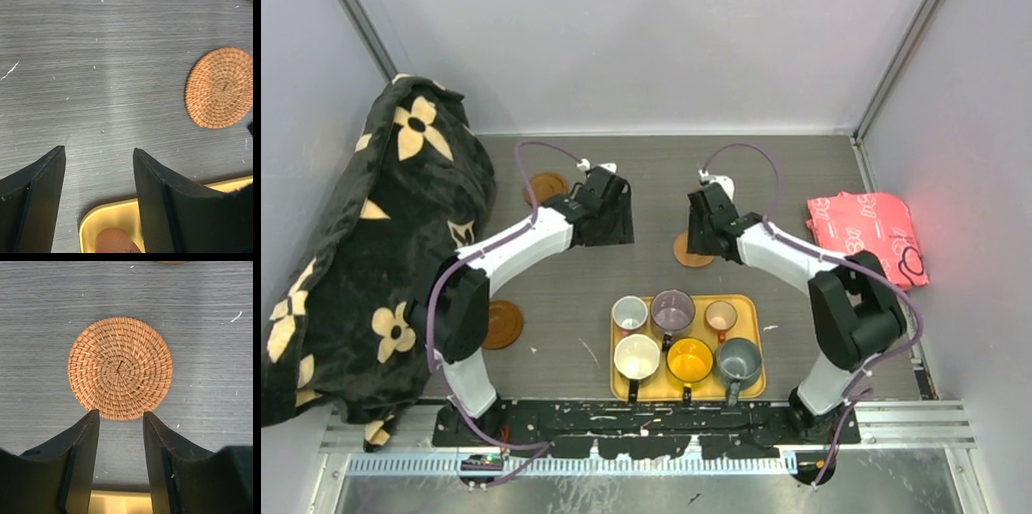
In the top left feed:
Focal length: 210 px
Distance from the end of the fingers to the woven coaster at (222, 88), please.
18.8cm.
